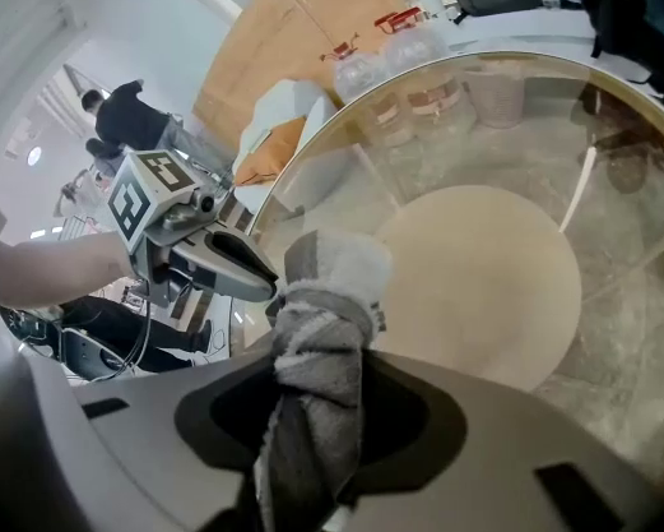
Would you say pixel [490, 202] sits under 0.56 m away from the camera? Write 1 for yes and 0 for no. 1
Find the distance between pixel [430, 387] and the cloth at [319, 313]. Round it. 0.06 m
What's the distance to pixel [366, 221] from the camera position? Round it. 0.51 m
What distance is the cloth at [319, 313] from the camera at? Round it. 0.09 m
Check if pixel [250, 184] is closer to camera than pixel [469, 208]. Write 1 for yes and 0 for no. 0
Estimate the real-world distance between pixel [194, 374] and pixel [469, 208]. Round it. 0.50 m
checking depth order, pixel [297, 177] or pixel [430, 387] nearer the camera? pixel [430, 387]
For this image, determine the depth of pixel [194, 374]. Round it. 0.06 m
